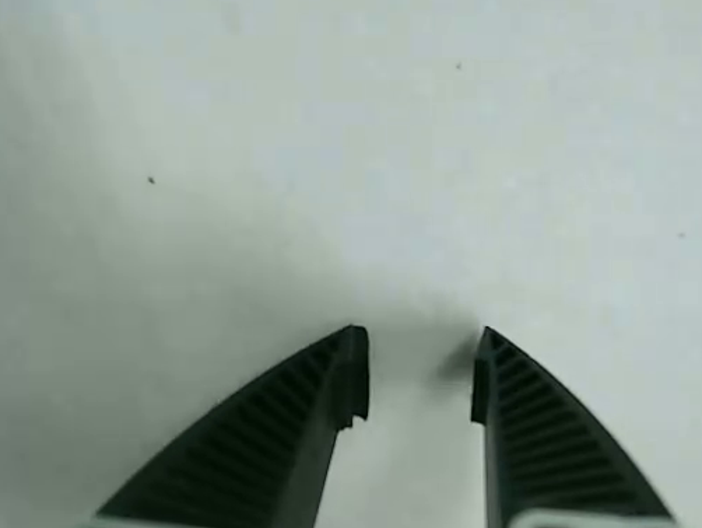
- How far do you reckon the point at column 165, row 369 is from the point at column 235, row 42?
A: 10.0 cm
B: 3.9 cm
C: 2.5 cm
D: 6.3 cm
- D
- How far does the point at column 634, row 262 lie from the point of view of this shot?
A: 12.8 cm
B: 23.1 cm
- A
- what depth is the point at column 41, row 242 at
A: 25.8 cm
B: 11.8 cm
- B
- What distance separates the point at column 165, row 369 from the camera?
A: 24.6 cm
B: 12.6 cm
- B
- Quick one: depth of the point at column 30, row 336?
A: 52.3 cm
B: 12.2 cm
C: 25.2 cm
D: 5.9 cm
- B
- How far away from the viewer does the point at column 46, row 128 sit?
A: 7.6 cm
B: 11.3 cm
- B
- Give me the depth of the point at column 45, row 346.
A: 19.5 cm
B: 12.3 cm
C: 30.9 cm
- B
